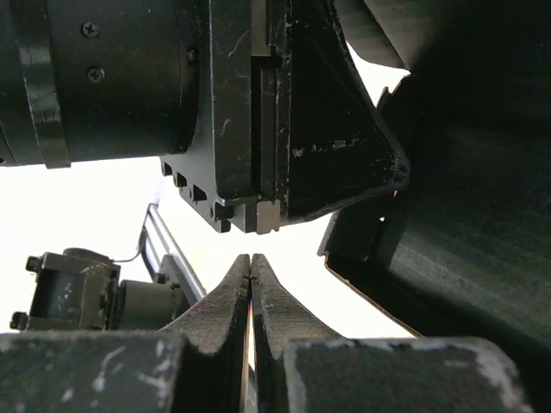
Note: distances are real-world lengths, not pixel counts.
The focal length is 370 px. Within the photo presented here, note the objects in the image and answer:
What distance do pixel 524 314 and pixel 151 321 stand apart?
1.065 feet

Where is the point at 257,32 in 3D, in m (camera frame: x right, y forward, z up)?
(-0.005, 0.095, 0.044)

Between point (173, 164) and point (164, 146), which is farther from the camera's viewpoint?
point (173, 164)

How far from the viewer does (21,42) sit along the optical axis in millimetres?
75

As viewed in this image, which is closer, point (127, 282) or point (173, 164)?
point (173, 164)

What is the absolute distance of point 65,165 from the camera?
0.316 feet

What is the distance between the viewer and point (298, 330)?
7.6 centimetres

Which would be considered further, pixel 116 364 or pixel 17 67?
pixel 17 67

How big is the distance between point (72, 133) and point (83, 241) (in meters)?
0.616

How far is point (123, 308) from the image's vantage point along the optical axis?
1.162 feet

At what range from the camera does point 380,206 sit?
0.612 feet

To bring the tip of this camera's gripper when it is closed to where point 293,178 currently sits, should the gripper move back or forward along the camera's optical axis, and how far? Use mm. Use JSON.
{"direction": "back", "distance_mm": 26}

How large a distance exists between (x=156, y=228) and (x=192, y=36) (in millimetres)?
529

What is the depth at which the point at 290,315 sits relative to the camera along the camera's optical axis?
0.279ft

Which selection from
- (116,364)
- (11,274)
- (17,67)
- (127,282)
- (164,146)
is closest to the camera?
(116,364)

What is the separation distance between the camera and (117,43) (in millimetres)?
84

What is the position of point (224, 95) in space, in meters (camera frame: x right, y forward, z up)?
(-0.012, 0.088, 0.026)

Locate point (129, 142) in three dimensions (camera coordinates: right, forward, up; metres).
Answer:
(-0.039, 0.099, 0.017)

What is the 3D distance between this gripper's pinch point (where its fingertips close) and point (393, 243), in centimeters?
7.3

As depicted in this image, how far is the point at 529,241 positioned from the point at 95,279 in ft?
1.074

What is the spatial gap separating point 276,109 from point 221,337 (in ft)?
0.199

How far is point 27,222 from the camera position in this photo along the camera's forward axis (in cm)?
58.2

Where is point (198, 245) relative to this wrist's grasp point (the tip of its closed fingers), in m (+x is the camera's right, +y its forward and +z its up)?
(-0.078, 0.269, -0.023)

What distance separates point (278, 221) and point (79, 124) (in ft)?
0.183

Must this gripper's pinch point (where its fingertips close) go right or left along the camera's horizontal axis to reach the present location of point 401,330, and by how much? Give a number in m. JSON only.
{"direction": "right", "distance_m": 0.065}

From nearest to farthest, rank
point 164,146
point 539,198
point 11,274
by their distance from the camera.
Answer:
point 164,146 → point 539,198 → point 11,274

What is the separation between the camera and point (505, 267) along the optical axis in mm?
135
